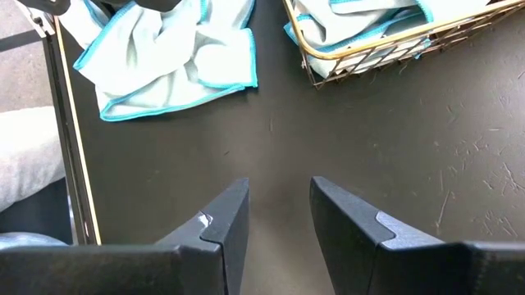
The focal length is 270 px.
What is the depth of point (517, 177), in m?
0.28
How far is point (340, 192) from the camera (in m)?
0.09
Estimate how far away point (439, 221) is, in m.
0.28
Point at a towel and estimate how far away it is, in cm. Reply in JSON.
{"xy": [165, 61], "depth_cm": 28.4}
